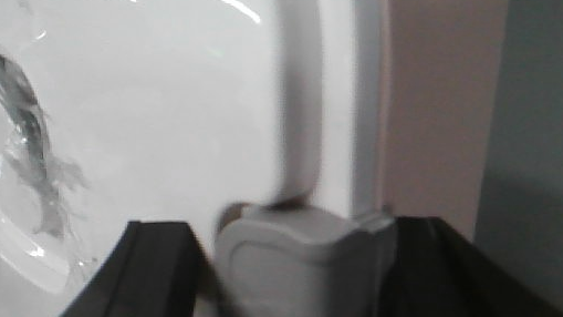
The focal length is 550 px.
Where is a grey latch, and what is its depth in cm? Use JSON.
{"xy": [301, 269], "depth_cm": 9.2}
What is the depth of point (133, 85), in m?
0.11
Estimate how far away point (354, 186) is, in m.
0.10
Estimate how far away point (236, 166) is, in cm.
10.8
